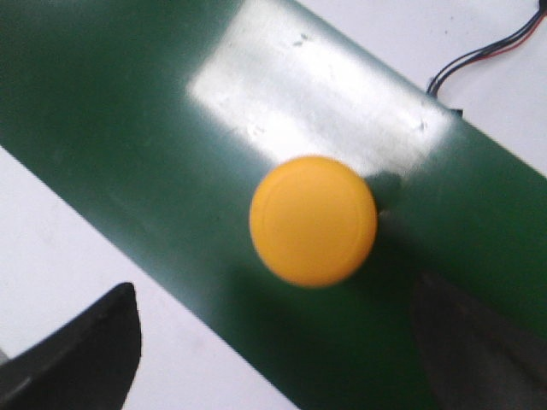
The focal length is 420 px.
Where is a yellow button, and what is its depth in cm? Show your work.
Pixel: (312, 218)
Edge pixels: (313, 156), (313, 286)
Span in pixels = 286 - 156 = 130 px
True span ~ 3.7 cm
Depth = focal length * true span / span in pixels = 420 * 3.7 / 130 = 12.0 cm
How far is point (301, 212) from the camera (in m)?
0.12
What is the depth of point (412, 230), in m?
0.19
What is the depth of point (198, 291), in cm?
20.6
